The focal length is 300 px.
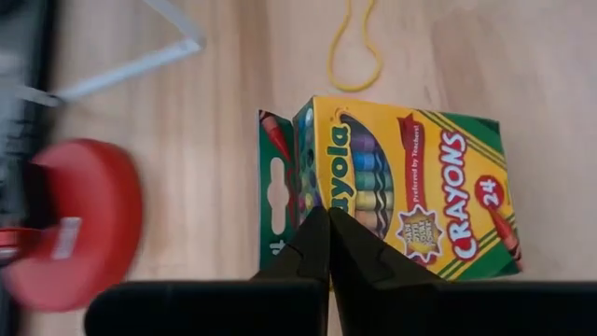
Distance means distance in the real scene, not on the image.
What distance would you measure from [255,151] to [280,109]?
0.035m

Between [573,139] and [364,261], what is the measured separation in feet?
0.499

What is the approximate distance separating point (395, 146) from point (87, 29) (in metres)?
0.377

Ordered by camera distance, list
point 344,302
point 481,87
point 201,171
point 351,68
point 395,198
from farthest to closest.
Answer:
1. point 201,171
2. point 351,68
3. point 481,87
4. point 395,198
5. point 344,302

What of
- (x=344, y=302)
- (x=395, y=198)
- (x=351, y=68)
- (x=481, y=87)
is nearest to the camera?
(x=344, y=302)

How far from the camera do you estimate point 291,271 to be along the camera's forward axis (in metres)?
0.063

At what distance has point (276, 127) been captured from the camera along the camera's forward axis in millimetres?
128

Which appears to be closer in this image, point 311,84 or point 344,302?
point 344,302

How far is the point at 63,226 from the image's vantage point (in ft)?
0.798

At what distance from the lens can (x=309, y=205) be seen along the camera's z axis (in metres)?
0.115

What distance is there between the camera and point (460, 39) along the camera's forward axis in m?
0.179

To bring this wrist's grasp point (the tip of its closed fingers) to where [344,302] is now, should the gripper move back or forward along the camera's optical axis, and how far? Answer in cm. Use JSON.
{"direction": "back", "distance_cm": 2.9}

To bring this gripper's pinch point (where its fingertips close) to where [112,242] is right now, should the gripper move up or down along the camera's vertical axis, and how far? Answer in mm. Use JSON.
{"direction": "down", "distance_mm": 35}

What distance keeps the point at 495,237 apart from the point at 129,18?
36.6 centimetres

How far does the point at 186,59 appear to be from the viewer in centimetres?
26.4

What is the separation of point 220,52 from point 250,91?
0.167 ft

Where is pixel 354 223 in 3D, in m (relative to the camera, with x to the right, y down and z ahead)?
(0.016, 0.016, 0.090)

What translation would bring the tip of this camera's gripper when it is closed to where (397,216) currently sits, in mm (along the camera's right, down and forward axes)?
(27, -2, 7)

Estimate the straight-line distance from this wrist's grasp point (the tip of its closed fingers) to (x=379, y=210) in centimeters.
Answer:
2.1

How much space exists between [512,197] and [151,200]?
0.828ft

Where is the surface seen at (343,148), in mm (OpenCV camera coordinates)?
(16, -8, 115)

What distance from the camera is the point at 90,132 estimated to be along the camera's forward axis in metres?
0.297

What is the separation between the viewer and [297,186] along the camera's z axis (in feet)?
0.411

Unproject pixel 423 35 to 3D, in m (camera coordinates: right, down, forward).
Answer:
(0.077, -0.084, 0.187)

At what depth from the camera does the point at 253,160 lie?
0.717 ft

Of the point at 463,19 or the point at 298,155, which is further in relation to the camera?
the point at 463,19

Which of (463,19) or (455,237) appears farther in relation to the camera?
(463,19)
